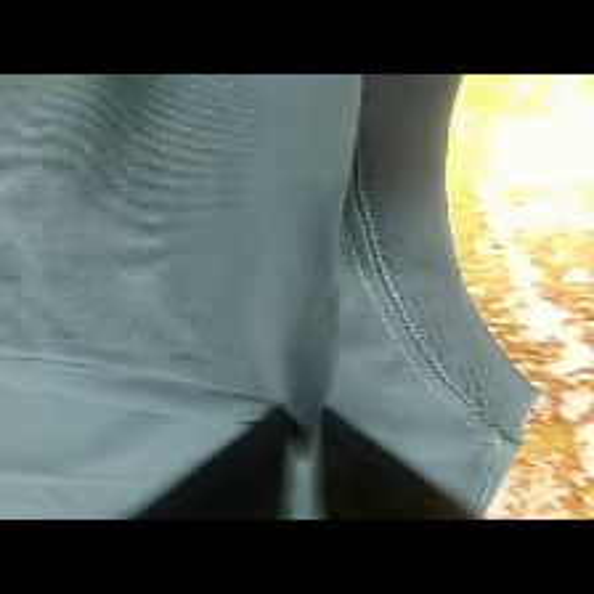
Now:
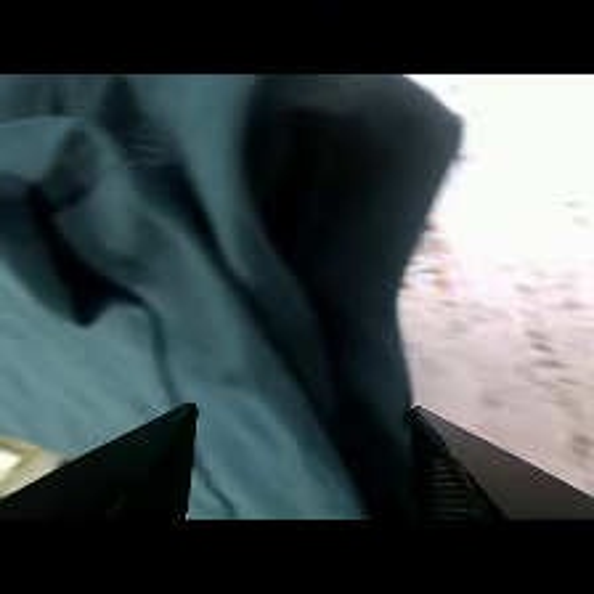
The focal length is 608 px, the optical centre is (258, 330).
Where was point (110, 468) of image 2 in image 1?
on the gripper
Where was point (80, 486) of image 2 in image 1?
on the gripper
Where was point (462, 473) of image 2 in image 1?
on the gripper
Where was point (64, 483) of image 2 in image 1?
on the gripper
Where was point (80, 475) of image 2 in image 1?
on the gripper
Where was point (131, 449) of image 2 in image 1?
on the gripper
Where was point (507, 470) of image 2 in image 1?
on the gripper
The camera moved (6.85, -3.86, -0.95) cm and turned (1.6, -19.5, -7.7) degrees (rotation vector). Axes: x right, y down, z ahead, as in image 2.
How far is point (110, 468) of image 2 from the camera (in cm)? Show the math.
Same point in image 1: it moves with the camera, so can't triangulate
Depth ≈ 12.1 cm
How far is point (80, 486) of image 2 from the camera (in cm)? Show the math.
Same point in image 1: it moves with the camera, so can't triangulate
Depth ≈ 11.2 cm
